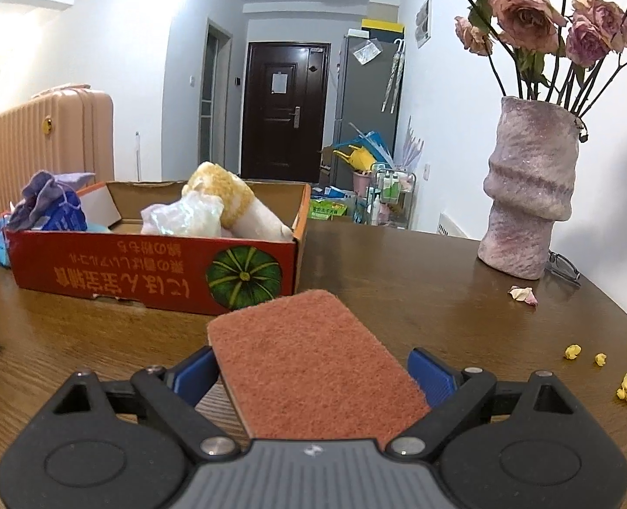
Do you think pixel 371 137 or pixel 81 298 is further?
pixel 371 137

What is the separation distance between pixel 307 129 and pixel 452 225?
369.0 centimetres

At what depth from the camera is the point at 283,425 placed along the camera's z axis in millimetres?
96

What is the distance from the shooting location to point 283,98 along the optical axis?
4270 millimetres

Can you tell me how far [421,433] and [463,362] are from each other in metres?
0.196

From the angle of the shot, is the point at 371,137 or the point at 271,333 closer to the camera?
the point at 271,333

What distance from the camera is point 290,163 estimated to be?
15.282ft

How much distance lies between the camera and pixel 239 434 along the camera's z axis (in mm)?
152

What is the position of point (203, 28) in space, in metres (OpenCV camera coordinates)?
(-1.138, -2.394, 2.647)

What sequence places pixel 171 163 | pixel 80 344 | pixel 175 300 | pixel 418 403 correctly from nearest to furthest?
pixel 418 403, pixel 80 344, pixel 175 300, pixel 171 163

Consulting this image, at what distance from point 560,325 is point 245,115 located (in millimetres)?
4806

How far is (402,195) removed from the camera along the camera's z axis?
1877 mm

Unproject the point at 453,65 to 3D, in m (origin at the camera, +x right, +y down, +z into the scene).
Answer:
(0.654, -0.905, 1.242)

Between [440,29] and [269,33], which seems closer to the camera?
[440,29]

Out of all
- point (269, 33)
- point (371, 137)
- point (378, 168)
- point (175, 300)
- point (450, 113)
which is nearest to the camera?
point (175, 300)

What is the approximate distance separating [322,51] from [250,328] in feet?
15.758

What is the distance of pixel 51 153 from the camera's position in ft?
1.243

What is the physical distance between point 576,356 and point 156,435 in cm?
34.0

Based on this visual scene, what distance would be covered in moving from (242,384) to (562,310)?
384 mm

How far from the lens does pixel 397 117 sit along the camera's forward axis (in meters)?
2.674

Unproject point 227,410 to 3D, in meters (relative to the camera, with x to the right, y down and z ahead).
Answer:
(-0.051, 0.090, 0.170)

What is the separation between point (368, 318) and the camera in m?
0.276

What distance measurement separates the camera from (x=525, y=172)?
333mm
